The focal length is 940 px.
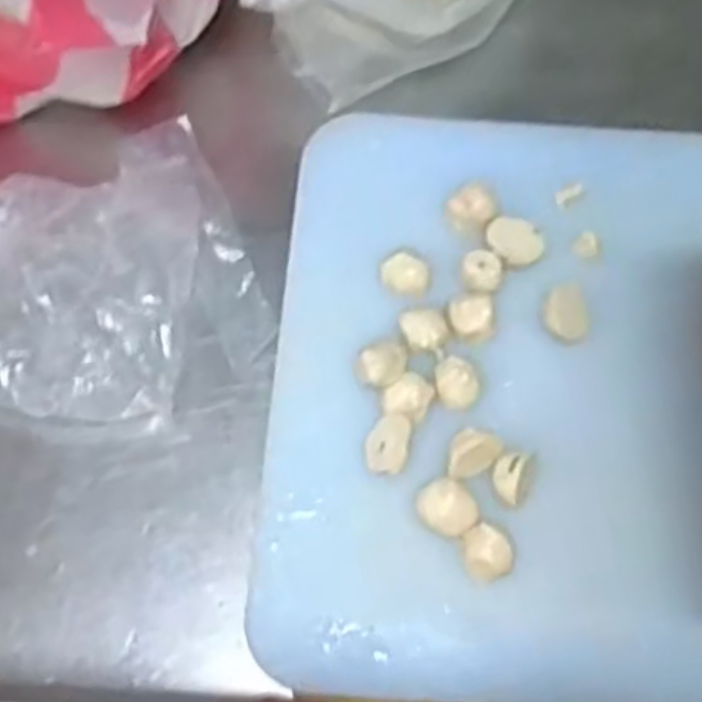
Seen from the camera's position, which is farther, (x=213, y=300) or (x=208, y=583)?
(x=213, y=300)

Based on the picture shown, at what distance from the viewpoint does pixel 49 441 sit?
552 millimetres

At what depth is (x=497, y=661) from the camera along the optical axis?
483 mm

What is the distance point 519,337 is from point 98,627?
0.285m

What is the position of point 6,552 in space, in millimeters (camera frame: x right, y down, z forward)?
(-192, 114, 526)

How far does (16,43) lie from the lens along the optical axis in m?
0.553

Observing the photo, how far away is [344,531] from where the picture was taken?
0.499m

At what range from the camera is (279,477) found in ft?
1.665

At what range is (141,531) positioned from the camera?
53.1cm

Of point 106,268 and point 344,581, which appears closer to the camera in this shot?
point 344,581

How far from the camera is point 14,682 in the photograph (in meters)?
0.501

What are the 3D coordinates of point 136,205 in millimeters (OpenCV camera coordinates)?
(-130, -88, 589)

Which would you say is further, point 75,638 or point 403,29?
point 403,29

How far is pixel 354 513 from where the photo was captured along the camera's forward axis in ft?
1.647

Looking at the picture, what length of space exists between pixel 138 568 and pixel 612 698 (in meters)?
0.269

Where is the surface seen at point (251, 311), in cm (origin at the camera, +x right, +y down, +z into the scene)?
(-6.0, -2.3, 57.7)

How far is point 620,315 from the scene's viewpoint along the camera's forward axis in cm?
53.2

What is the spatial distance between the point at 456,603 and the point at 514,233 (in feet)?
0.693

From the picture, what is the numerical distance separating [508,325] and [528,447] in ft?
0.236

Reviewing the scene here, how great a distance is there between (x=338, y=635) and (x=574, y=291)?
230mm

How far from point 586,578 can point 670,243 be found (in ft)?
0.651
